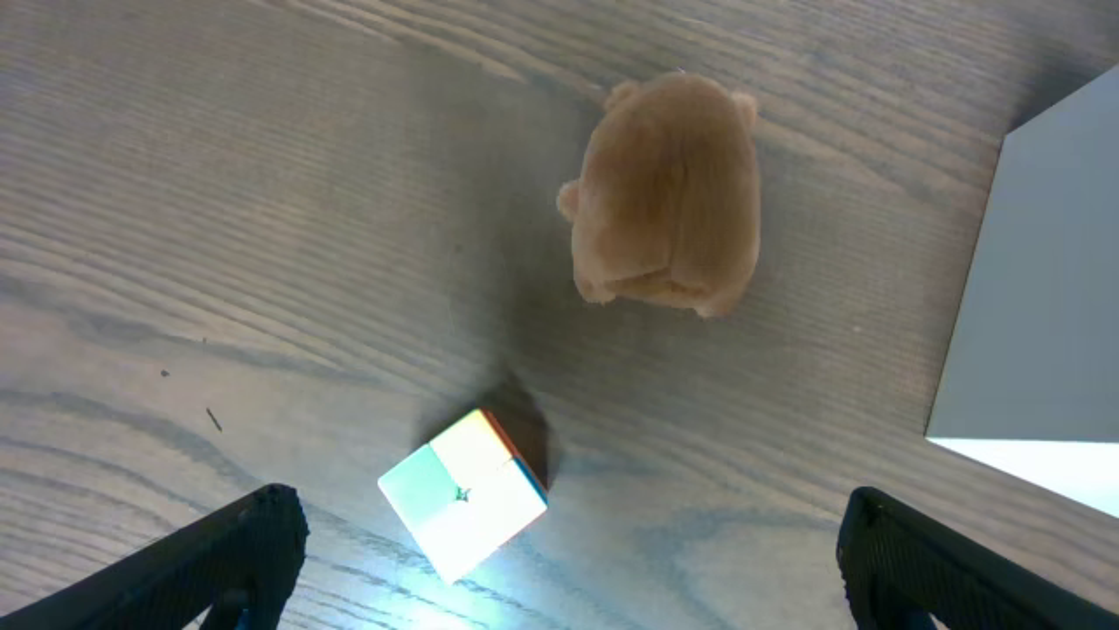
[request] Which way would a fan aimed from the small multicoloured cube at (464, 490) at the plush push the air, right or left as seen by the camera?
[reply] Right.
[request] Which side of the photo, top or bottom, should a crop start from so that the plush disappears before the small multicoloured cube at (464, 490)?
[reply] Top.
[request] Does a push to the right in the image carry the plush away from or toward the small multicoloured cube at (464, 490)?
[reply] Away from.
